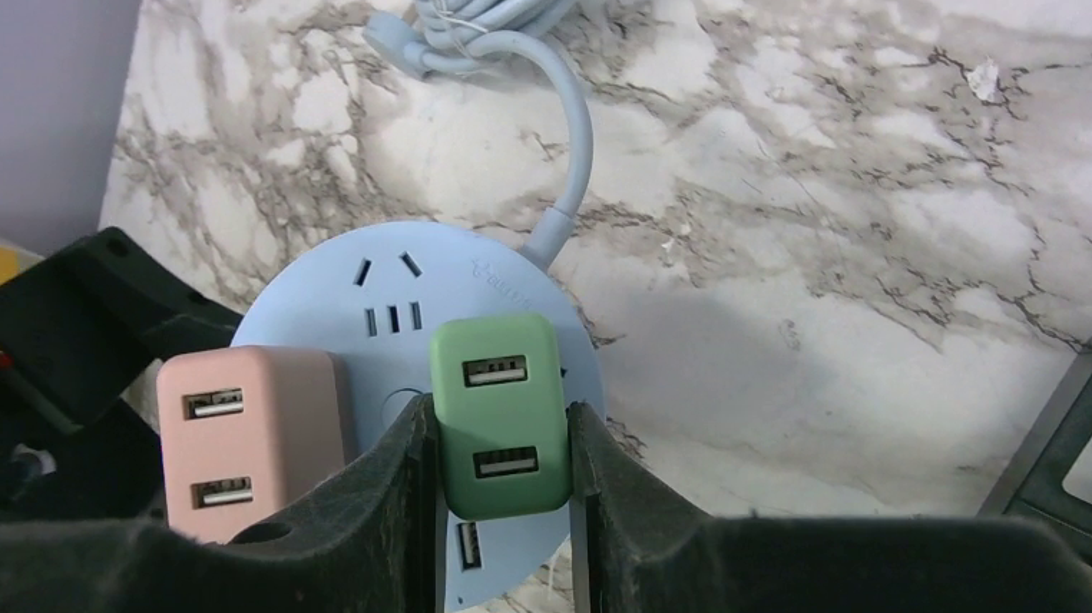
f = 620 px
> Would the green cube plug be narrow enough for fingers opened to 4 cm? Reply YES or NO.
YES
> the move from the green cube plug at 493,353 to the round blue socket at 401,277 in camera left/right, up/down, forward/back?
left by 2.8 cm; up by 1.9 cm; forward by 4.7 cm
